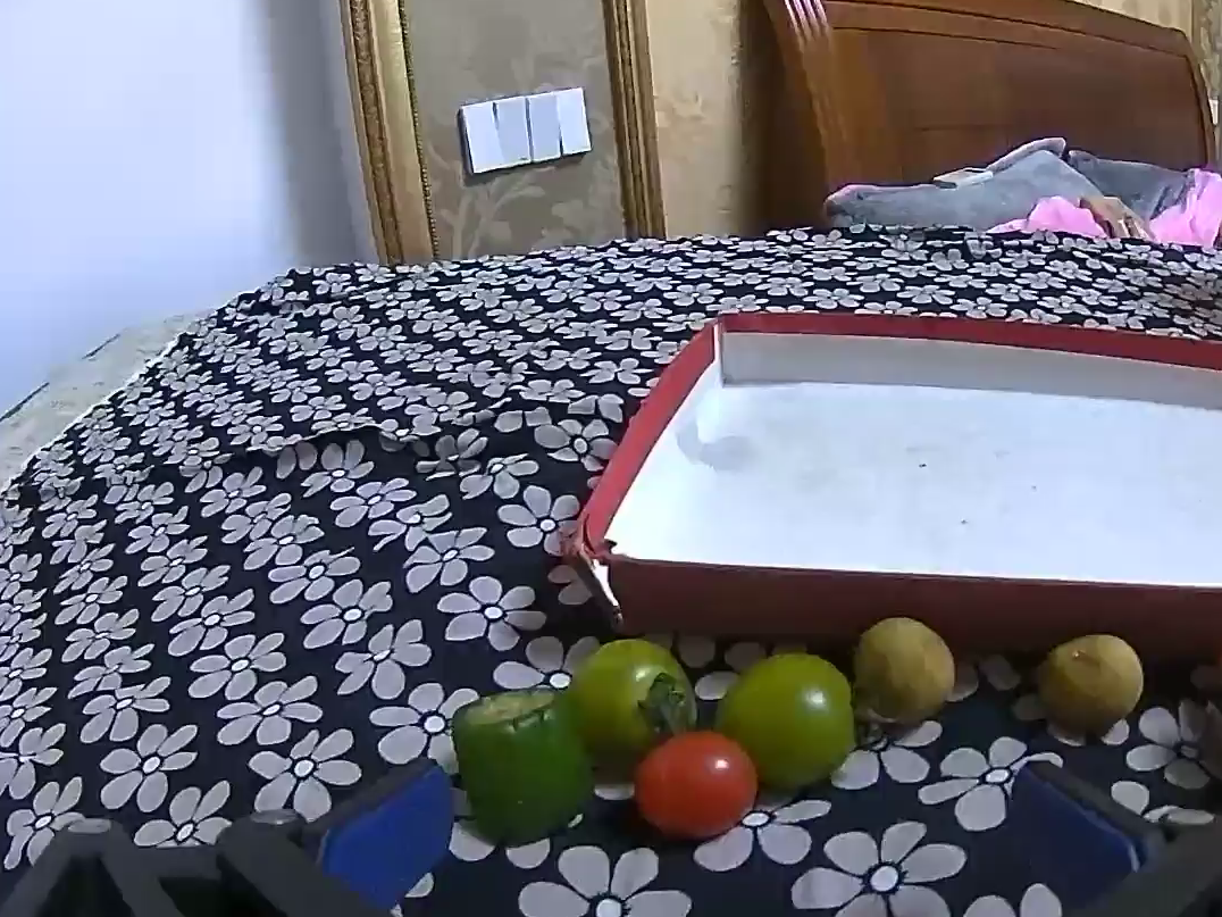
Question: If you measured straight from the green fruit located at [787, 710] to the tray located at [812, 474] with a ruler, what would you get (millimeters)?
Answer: 149 millimeters

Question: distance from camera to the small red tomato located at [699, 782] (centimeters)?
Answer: 18.4 centimeters

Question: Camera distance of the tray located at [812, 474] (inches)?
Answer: 13.0 inches

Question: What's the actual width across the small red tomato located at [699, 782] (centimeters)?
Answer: 2.7 centimeters

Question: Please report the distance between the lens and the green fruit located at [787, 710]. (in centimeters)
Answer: 19.8 centimeters

